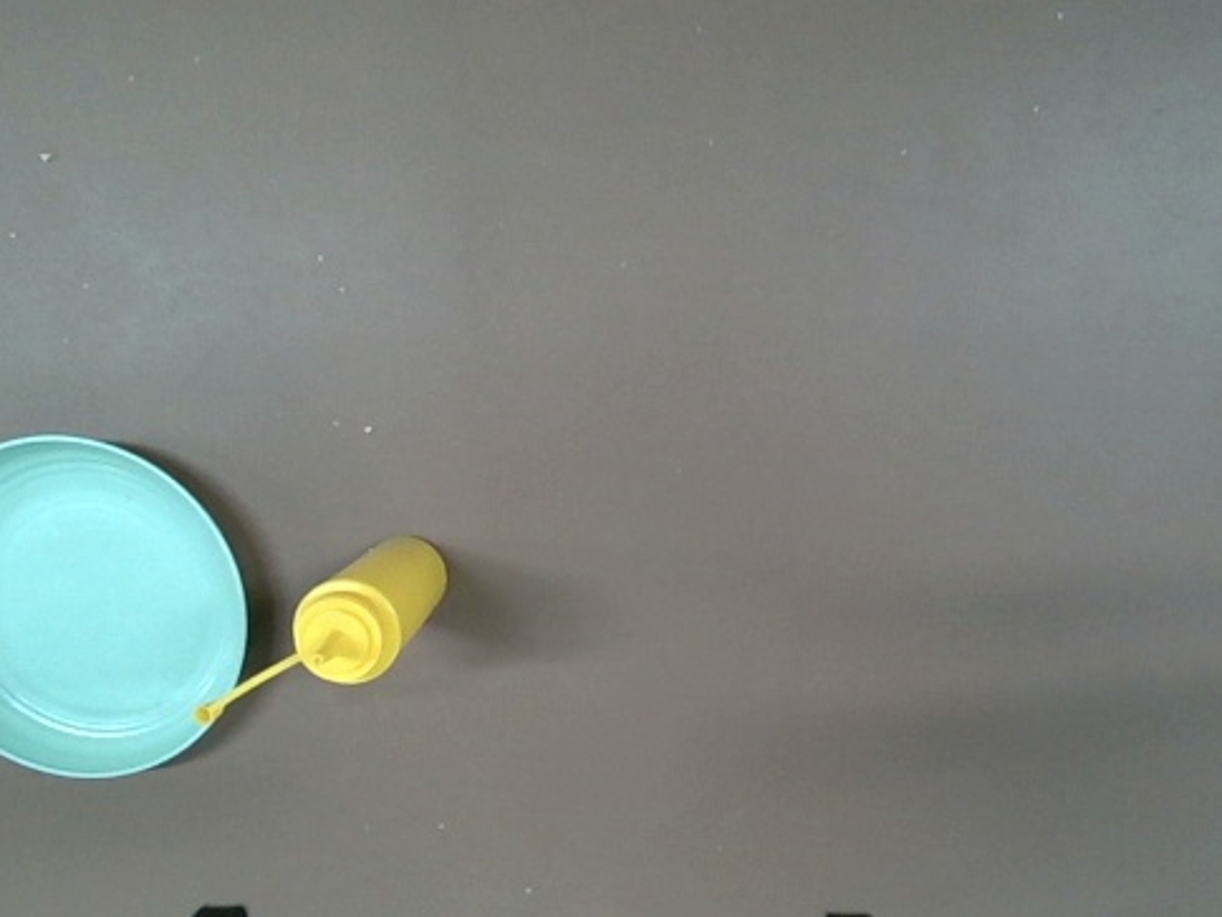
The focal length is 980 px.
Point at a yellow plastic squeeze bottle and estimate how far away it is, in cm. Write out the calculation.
Position in the image: (359, 615)
Opposite edges: (295, 613), (363, 680)
Apparent span = sqrt((363 - 295)^2 + (680 - 613)^2) = 95 px
Real span: about 4.2 cm
Depth = focal length * real span / apparent span = 980 * 4.2 / 95 = 43.3 cm
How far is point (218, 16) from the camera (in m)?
0.510
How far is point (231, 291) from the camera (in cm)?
53.7
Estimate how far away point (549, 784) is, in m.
0.589
